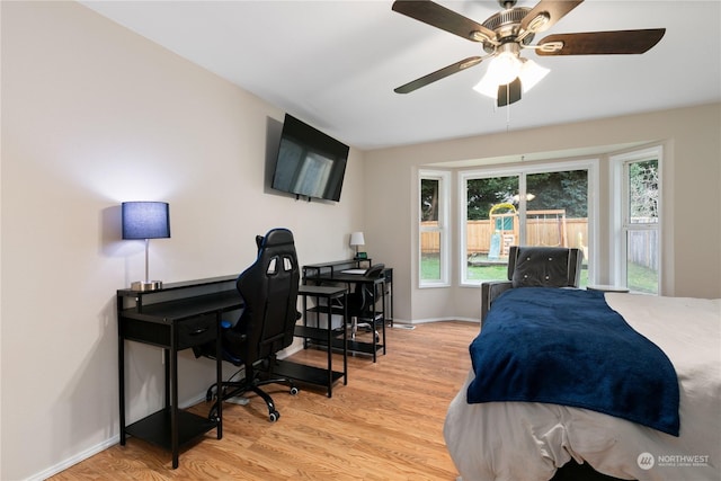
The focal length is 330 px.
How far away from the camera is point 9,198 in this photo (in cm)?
159

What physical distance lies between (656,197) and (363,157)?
3.59 m

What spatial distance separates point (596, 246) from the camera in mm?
4113

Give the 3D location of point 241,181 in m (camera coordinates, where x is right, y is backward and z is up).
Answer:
(-1.04, -2.91, 0.51)

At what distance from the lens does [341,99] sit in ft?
10.1

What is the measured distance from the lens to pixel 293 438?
205 centimetres

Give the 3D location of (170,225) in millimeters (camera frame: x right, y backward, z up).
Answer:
(-1338, -2340, 103)

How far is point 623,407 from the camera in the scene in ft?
4.15

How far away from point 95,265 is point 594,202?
5.01m

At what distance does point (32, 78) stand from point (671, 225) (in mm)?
5175

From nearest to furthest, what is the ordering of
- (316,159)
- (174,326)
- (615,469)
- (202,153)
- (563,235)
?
(615,469)
(174,326)
(202,153)
(316,159)
(563,235)

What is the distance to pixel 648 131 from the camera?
11.4 ft

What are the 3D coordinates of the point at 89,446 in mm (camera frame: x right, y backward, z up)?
(-1539, -1885, -1171)

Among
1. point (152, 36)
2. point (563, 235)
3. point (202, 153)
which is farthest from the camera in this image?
point (563, 235)

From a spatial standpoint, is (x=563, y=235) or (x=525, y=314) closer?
(x=525, y=314)

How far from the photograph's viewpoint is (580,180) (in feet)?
14.0

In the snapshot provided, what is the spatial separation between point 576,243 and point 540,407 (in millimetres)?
3629

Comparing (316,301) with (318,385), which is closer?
(318,385)

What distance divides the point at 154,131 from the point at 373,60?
62.4 inches

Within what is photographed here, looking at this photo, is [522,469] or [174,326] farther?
[174,326]

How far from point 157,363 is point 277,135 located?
87.4 inches

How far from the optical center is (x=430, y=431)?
211cm

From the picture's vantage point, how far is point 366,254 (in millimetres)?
4922
